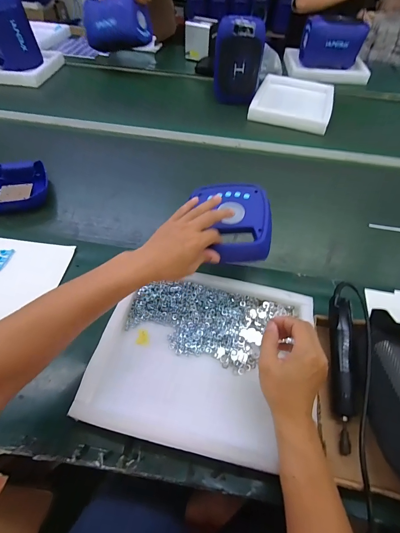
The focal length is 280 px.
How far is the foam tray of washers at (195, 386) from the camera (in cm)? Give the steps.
Edges: (68, 411), (278, 465)
Physical size: about 38.5 cm
Size in pixels = sqrt((278 - 68)^2 + (465 - 411)^2) = 217 px
Depth = focal length * physical size / size in pixels = 280 * 38.5 / 217 = 49.7 cm
